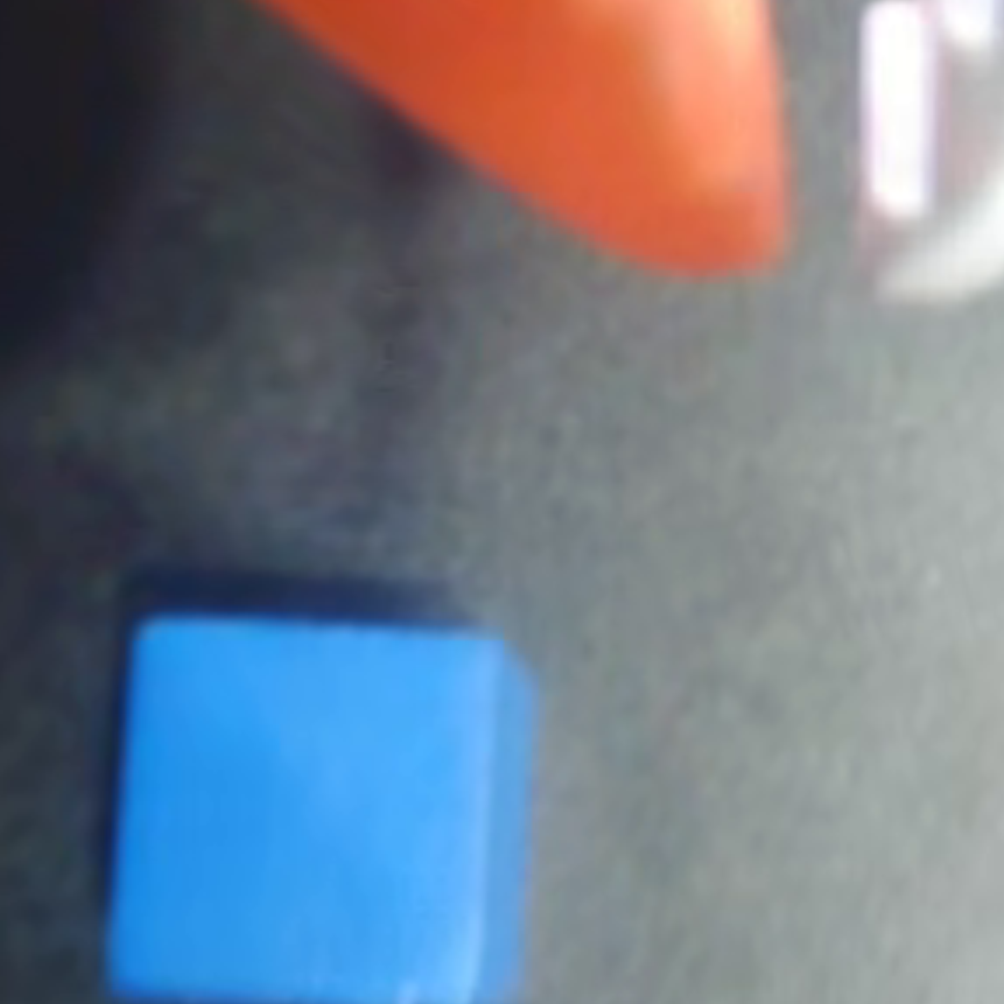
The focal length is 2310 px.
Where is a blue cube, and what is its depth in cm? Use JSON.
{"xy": [320, 813], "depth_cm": 19.5}
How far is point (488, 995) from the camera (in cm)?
20.0
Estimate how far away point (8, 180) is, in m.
0.242
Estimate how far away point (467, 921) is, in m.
0.194
